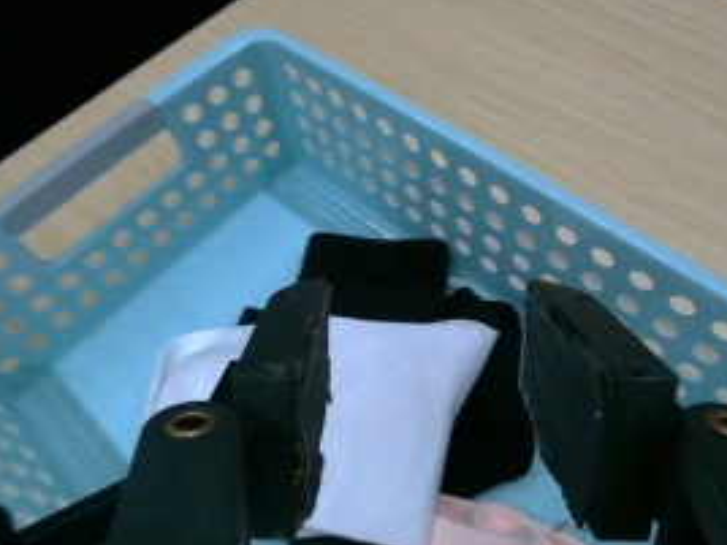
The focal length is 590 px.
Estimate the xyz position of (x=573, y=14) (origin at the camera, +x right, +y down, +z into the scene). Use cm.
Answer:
(13.6, -16.7, 38.1)

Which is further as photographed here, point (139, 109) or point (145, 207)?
point (145, 207)

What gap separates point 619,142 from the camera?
321mm

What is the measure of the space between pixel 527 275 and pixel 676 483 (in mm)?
183

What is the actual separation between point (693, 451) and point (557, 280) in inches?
6.94

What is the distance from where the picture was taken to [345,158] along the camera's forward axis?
294 millimetres

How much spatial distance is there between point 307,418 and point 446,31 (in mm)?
365

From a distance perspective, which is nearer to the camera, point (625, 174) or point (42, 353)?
point (42, 353)

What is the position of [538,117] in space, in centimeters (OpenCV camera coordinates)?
(10.1, -8.9, 33.9)

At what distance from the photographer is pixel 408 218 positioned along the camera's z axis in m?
0.29

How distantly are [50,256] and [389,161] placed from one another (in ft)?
0.66

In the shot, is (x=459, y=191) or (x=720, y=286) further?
(x=459, y=191)

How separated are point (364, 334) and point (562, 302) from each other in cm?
14.5

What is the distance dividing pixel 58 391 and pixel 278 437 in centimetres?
25.1

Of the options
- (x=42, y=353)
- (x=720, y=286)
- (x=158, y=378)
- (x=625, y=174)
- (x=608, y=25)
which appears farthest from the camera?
(x=608, y=25)

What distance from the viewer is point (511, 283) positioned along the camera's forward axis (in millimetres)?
258

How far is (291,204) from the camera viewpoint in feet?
1.05

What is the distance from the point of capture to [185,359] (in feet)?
0.86

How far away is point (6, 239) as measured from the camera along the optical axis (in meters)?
0.24

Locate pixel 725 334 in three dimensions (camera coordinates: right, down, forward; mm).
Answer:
(116, 20, 185)

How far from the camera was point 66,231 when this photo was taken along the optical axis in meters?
0.34

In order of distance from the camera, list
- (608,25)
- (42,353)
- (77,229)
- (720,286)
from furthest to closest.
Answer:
(608,25), (77,229), (42,353), (720,286)

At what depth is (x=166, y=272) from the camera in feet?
1.01
